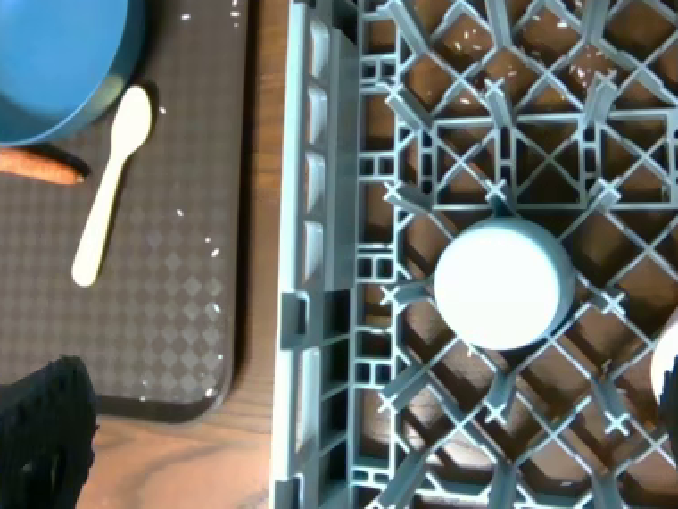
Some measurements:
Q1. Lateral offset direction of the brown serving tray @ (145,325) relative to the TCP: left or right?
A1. Left.

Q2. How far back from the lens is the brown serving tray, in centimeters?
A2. 43.8 centimetres.

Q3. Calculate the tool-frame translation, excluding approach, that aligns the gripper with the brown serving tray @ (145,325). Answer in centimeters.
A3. Left 17.0 centimetres, then down 20.3 centimetres.

